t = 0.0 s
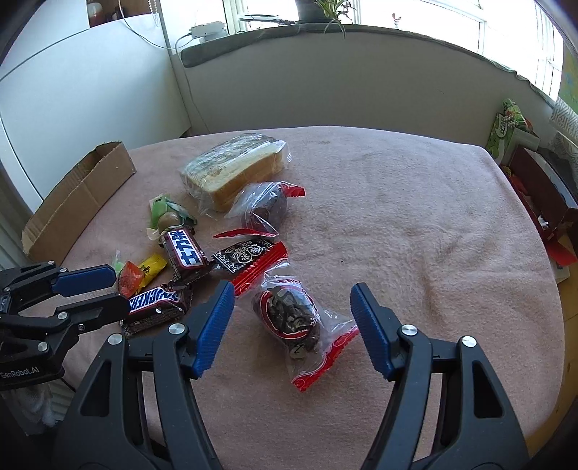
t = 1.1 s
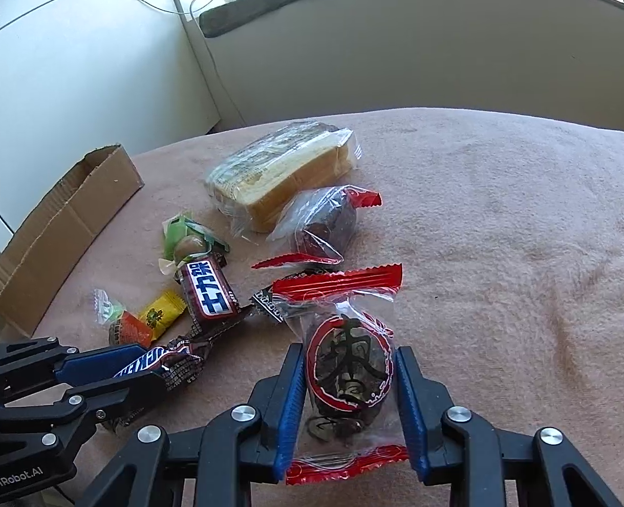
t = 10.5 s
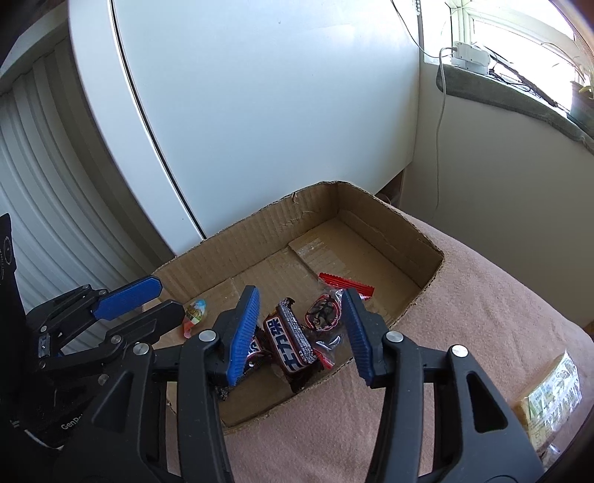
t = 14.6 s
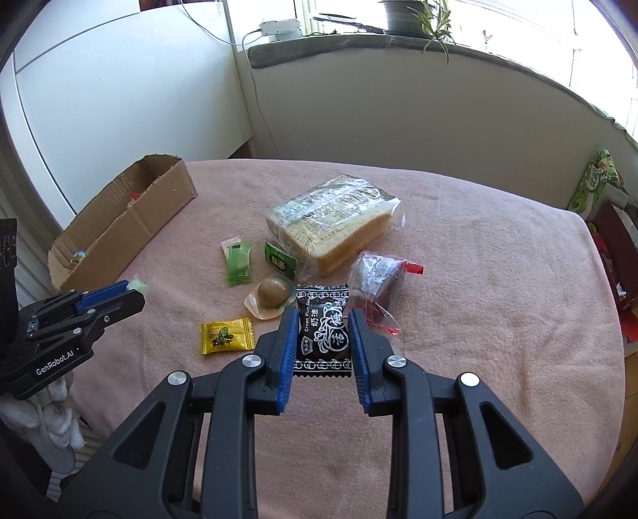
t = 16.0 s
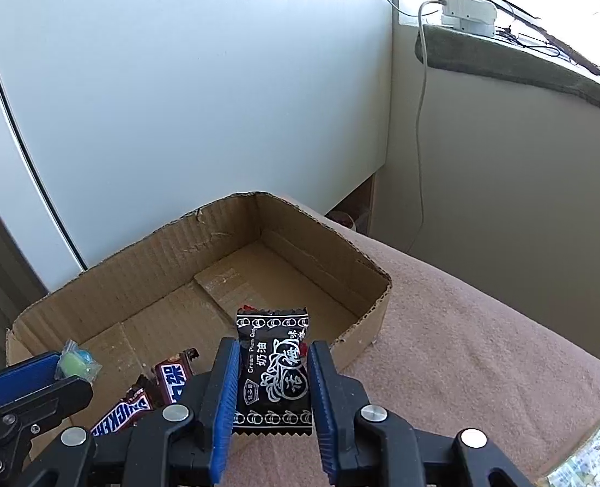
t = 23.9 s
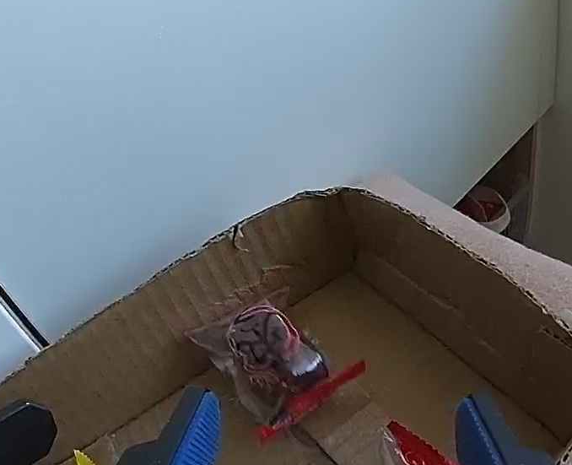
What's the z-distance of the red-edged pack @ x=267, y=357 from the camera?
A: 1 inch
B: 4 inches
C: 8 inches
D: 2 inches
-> C
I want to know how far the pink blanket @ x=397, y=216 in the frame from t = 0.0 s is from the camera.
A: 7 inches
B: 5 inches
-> A
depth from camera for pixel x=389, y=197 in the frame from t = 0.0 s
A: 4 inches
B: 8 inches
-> B
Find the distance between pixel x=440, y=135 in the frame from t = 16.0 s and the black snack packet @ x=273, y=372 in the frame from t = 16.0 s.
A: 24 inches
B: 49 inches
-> A
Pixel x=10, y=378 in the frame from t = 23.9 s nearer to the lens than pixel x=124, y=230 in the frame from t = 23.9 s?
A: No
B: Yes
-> B
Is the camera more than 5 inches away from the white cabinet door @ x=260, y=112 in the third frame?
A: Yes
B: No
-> A
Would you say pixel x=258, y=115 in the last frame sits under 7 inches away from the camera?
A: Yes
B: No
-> B
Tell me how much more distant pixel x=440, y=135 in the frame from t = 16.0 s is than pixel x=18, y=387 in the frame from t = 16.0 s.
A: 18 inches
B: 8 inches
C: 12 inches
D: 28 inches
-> A
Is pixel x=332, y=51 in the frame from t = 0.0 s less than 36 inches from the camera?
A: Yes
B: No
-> A
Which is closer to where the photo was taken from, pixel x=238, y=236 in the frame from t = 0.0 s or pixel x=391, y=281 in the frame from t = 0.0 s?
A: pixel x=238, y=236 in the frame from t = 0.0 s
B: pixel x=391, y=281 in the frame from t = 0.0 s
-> B
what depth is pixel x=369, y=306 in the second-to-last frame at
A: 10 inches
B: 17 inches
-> A
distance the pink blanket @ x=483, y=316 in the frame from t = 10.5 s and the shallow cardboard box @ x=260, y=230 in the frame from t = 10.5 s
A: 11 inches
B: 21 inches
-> A
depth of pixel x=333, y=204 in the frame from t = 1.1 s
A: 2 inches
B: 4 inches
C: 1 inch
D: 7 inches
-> D
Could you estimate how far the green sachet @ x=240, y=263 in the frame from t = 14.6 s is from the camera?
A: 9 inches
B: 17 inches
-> A
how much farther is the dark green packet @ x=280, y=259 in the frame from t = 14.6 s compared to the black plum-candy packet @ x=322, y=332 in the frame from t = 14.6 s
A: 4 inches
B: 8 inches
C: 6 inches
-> A
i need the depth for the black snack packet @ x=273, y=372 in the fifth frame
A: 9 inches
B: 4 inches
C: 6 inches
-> B
